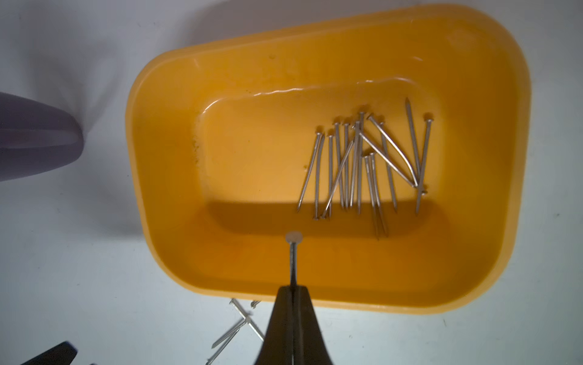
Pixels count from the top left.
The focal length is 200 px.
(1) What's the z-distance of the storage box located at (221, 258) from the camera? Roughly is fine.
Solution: around 19 cm
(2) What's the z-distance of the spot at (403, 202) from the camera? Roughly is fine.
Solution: around 18 cm
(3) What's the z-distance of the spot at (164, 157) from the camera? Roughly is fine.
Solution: around 17 cm
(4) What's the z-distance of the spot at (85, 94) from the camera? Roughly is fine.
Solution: around 22 cm
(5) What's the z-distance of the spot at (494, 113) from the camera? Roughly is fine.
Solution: around 12 cm
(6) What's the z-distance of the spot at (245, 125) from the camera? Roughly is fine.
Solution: around 19 cm
